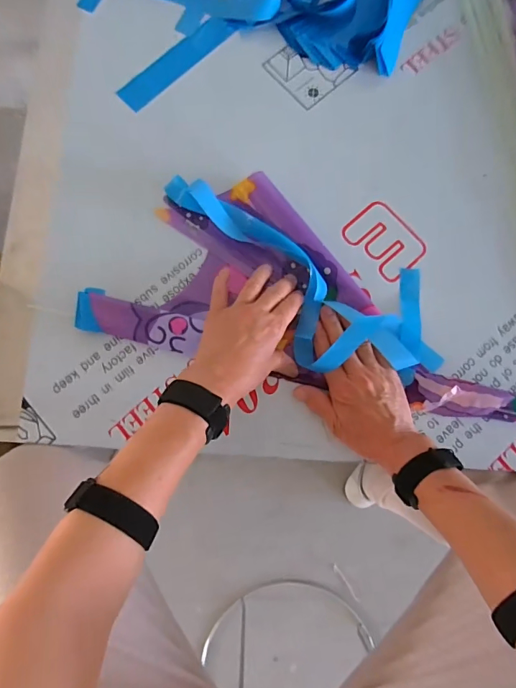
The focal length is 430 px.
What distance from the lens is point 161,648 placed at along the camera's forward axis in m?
0.402

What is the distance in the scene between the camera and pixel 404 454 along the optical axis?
0.408 metres

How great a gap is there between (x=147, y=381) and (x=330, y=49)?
19.37 inches

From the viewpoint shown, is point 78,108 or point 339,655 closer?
point 78,108

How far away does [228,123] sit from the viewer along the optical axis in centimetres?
56.9

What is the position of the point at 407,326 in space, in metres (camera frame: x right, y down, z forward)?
(0.174, -0.019, 0.493)

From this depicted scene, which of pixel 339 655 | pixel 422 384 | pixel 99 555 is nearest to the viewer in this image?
pixel 99 555

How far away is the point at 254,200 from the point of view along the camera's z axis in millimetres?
511

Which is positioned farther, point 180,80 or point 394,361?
point 180,80

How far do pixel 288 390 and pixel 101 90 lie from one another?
0.444 metres

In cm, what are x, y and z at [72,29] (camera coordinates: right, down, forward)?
(-23.9, -40.6, 57.1)

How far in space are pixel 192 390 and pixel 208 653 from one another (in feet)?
2.347

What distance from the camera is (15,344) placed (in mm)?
491

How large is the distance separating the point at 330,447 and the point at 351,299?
17.3 cm

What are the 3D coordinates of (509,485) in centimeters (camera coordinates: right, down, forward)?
(28.1, 15.8, 46.4)

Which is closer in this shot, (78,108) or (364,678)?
(364,678)

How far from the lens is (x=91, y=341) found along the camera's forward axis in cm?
49.3

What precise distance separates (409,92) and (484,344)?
34.7cm

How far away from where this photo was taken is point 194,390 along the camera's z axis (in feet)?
1.213

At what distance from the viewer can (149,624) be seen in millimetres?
412

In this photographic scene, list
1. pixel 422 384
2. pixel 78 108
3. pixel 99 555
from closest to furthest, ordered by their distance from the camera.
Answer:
pixel 99 555 < pixel 422 384 < pixel 78 108

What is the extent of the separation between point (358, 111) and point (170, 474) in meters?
0.513

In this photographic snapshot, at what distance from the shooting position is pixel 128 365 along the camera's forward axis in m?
0.492
